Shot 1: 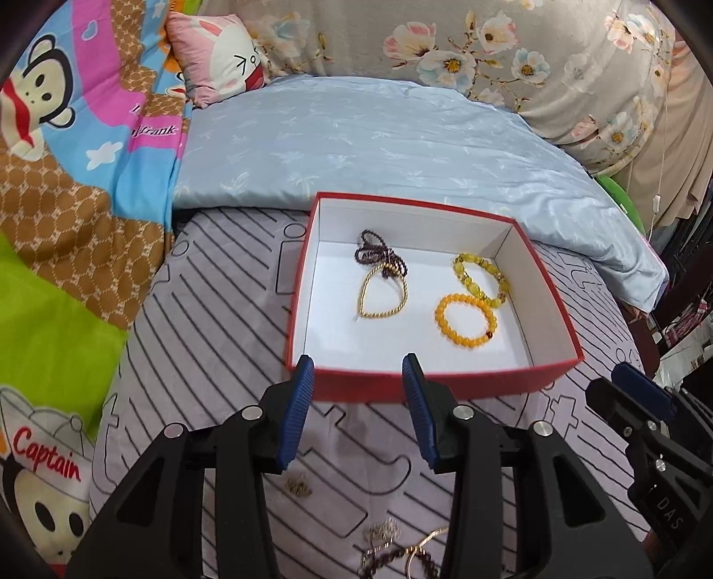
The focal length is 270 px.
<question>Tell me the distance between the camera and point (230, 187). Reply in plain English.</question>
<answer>By my estimate, point (230, 187) is 29.7 centimeters from the camera.</answer>
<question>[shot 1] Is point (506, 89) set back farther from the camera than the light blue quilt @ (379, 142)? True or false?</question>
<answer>True.</answer>
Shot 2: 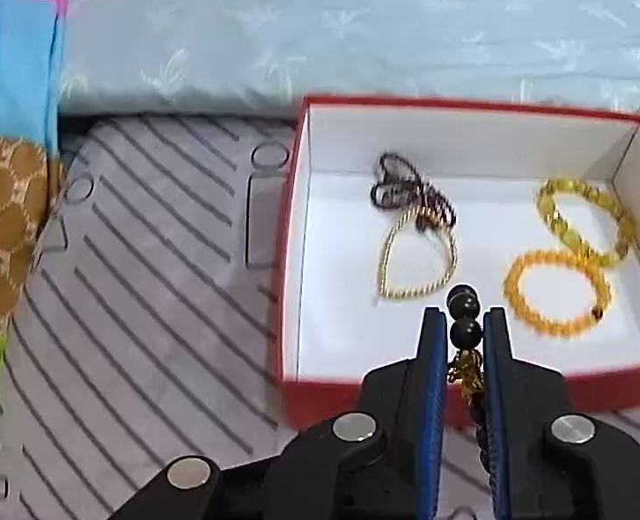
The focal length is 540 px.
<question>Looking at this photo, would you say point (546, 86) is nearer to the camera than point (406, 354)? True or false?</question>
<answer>False.</answer>
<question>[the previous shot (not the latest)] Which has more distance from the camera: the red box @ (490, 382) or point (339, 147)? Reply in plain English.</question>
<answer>Of point (339, 147) and the red box @ (490, 382), the camera is farther from point (339, 147).</answer>
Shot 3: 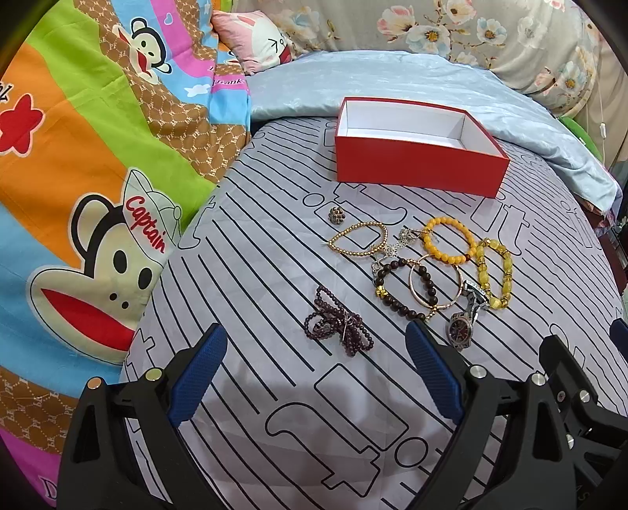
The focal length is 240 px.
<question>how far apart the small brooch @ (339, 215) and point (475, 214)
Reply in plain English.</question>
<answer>The 3D distance between the small brooch @ (339, 215) and point (475, 214) comes to 17.3 centimeters.</answer>
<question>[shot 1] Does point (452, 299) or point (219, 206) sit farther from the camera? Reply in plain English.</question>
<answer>Of point (452, 299) and point (219, 206), the one with the larger depth is point (219, 206).</answer>
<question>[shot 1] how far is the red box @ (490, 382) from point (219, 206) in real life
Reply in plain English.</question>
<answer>The estimated distance from the red box @ (490, 382) to point (219, 206) is 36.5 centimeters.</answer>
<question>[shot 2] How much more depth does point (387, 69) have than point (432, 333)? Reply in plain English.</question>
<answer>The difference in camera distance, point (387, 69) minus point (432, 333), is 26.6 centimeters.</answer>
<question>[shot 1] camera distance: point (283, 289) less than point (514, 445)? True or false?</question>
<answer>False.</answer>
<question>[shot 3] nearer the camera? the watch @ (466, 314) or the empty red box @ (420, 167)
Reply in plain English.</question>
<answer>Of the empty red box @ (420, 167) and the watch @ (466, 314), the one nearer the lens is the watch.</answer>
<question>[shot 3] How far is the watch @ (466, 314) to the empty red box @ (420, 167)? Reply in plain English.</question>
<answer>Going straight from the watch @ (466, 314) to the empty red box @ (420, 167) covers 18.0 centimeters.</answer>
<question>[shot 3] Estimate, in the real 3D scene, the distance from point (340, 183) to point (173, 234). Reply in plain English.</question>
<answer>distance from point (340, 183) to point (173, 234) is roughly 23.5 centimeters</answer>
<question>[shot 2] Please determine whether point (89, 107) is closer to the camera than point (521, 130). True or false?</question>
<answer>False.</answer>
